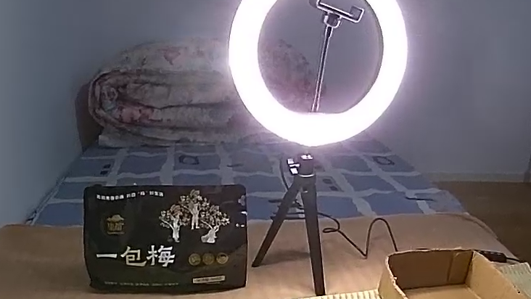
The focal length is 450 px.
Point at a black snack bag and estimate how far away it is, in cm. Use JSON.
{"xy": [151, 238], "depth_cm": 63.1}
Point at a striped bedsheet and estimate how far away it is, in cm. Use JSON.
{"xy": [365, 179], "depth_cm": 114.0}
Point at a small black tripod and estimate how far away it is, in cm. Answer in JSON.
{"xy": [300, 165], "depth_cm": 62.5}
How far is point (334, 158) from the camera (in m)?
1.308
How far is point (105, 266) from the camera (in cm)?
62.7
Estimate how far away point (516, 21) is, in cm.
170.0
